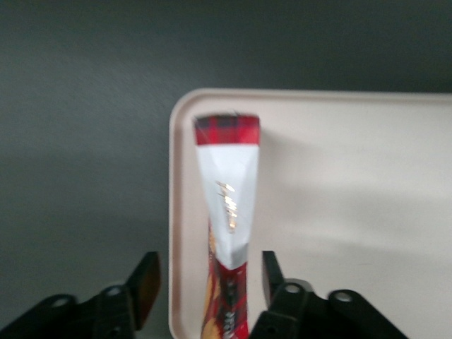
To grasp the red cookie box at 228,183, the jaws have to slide right.
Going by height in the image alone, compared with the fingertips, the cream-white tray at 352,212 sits higher.
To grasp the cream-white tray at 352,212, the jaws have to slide right.
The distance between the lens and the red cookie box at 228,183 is 15 centimeters.
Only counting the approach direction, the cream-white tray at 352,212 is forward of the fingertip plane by 10 centimeters.
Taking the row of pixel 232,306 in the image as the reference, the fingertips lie above it.
